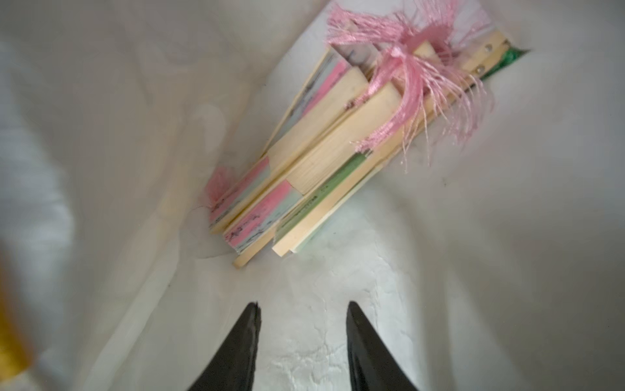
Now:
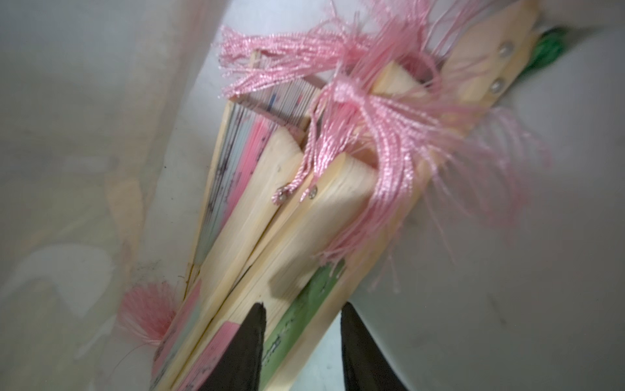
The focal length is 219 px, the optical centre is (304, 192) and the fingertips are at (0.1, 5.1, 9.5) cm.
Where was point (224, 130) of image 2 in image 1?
[320, 63]
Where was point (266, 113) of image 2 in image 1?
[345, 59]
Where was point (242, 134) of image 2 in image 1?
[328, 68]
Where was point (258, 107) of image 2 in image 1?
[342, 55]
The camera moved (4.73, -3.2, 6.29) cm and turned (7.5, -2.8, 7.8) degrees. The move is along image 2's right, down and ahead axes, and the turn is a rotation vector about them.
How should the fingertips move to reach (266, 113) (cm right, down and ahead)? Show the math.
In image 1: (345, 59)
Lens distortion: small
Without the rotation = (345, 59) rotated by (-7.5, 2.8, -7.8) degrees = (337, 90)
Parallax in x = 337 − 266 = 71 px
Pixels from centre = 337 − 304 = 33 px
Depth = (focal length × move right − pixels from centre × move ahead) ÷ parallax = (219 × 4.73 − 33 × 6.29) ÷ 71 = (1035.87 − 207.57) ÷ 71 = 828.3 ÷ 71 = 11.7 cm
Right of the camera ≈ -2.1 cm
Down from the camera ≈ -3.9 cm
From the fingertips = (right, down, depth) − fingertips = (-2.1, -3.9, 11.7) − (0.1, 5.1, 9.5) = (-2.2, -9.0, 2.2) cm
Would the fingertips close on that exact spot? no
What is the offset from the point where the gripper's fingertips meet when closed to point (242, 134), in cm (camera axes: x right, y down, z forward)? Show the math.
In image 1: (328, 68)
Lens distortion: small
Without the rotation = (328, 68) rotated by (-7.5, 2.8, -7.8) degrees = (323, 100)
Parallax in x = 323 − 242 = 81 px
Pixels from centre = 323 − 304 = 19 px
Depth = (focal length × move right − pixels from centre × move ahead) ÷ parallax = (219 × 4.73 − 19 × 6.29) ÷ 81 = (1035.87 − 119.51) ÷ 81 = 916.36 ÷ 81 = 11.3 cm
Right of the camera ≈ -3.2 cm
Down from the camera ≈ -2.8 cm
From the fingertips = (right, down, depth) − fingertips = (-3.2, -2.8, 11.3) − (0.1, 5.1, 9.5) = (-3.3, -7.9, 1.8) cm
Would the fingertips close on that exact spot? no
